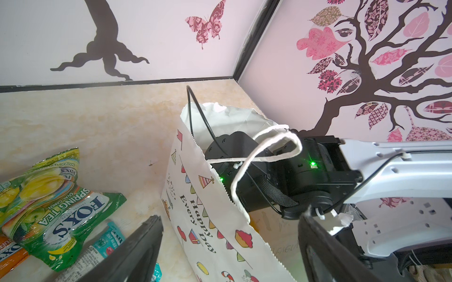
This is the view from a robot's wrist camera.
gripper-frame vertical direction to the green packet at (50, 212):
Down
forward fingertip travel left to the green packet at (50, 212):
11.5 centimetres
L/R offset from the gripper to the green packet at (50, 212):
Left 28.1 centimetres
